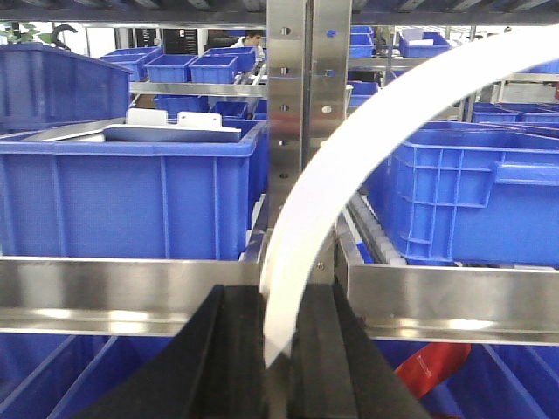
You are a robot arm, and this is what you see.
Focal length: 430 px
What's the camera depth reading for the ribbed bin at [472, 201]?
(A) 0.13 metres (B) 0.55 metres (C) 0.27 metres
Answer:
B
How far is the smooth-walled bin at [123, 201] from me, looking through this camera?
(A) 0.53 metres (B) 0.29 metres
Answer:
A
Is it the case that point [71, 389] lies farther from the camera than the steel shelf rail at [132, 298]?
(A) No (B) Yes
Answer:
B
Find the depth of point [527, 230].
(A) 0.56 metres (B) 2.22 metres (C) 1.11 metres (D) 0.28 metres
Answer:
A
